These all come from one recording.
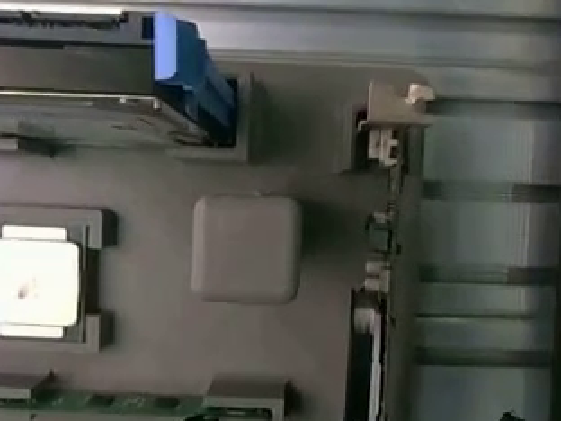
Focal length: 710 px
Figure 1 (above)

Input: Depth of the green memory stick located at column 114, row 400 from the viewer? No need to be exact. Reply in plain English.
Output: It's roughly 0.32 metres from the lens.
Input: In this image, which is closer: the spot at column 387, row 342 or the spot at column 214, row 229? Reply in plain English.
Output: The spot at column 214, row 229 sits closer.
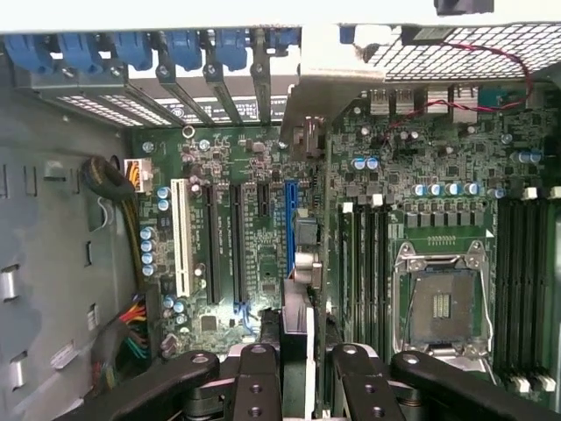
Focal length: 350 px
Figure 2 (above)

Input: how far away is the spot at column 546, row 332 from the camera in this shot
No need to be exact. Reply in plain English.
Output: 0.27 metres or so.
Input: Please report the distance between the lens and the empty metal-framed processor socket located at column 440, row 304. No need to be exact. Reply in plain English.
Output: Somewhere near 0.27 metres.
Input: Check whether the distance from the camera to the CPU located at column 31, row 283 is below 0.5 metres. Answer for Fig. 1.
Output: Yes.
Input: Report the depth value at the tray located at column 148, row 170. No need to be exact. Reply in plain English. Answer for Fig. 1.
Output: Looks like 0.33 metres.
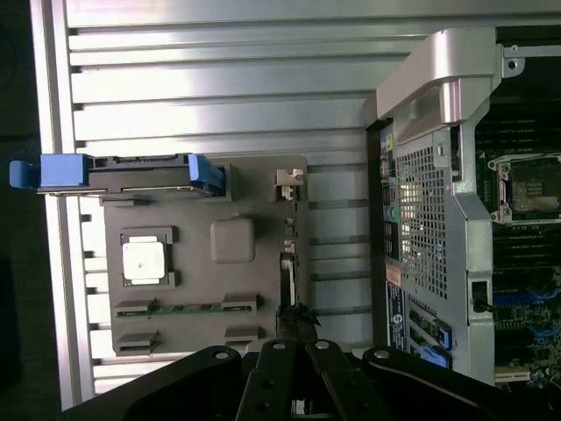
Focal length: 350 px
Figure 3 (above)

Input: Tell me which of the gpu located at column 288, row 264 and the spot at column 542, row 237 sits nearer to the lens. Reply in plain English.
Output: It's the gpu located at column 288, row 264.
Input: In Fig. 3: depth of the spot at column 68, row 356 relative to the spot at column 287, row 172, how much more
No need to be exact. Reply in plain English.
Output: Roughly 0.12 metres.
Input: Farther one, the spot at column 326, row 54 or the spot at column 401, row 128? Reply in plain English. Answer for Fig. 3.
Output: Looks like the spot at column 326, row 54.
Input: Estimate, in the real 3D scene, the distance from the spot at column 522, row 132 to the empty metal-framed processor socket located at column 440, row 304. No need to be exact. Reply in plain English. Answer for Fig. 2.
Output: I'd say 0.15 metres.
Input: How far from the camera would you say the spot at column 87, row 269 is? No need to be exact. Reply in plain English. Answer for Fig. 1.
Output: Around 0.32 metres.
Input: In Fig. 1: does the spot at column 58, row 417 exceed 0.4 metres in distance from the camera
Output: No.
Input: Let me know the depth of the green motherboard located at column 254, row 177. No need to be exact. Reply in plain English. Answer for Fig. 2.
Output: 0.26 metres or so.
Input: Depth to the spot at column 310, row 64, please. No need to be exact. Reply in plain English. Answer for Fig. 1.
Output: Maybe 0.33 metres.
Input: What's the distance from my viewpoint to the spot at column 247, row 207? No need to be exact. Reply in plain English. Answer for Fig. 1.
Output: Roughly 0.19 metres.
